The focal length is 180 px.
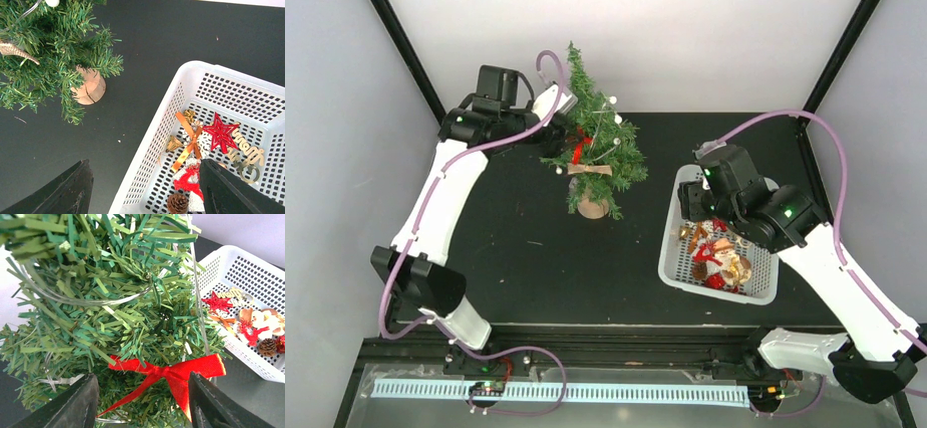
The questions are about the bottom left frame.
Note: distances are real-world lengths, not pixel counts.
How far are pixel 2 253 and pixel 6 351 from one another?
336mm

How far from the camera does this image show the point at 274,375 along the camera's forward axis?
349 mm

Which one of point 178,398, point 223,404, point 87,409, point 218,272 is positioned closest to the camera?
point 223,404

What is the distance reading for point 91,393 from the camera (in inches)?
3.48

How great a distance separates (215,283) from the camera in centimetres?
56.2

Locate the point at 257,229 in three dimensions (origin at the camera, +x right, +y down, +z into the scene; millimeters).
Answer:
(411, -336, 626)

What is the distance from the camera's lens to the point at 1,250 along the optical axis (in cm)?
34.8

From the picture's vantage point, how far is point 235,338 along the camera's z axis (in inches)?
14.21

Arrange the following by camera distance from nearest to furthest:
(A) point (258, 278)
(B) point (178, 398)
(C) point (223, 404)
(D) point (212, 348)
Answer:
(C) point (223, 404) < (B) point (178, 398) < (D) point (212, 348) < (A) point (258, 278)

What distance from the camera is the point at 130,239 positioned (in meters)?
0.073

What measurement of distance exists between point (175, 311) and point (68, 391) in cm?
7.1

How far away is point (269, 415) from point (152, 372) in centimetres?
42.5

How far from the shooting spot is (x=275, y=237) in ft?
2.012

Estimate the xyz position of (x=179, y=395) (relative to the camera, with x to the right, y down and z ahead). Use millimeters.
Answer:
(21, 43, 103)

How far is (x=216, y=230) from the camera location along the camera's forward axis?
715 mm

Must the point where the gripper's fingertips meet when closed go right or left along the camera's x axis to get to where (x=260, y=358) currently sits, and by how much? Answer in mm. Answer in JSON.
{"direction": "right", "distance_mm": 229}

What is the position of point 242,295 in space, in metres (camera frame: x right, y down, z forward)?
(0.304, -0.082, 0.533)

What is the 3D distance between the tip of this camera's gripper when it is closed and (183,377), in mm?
23

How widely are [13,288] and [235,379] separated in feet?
1.879

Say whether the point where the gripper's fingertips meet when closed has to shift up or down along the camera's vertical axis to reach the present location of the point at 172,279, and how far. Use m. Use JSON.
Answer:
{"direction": "up", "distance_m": 0.057}

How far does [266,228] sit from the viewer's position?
609mm

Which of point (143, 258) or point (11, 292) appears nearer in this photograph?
point (143, 258)

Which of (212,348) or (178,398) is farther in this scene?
(212,348)

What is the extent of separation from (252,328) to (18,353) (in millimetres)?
516

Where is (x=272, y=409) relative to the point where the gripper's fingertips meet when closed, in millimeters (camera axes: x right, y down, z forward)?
(289, 162, 294)

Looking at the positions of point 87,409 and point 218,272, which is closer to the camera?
point 87,409

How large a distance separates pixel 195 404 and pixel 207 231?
815 millimetres
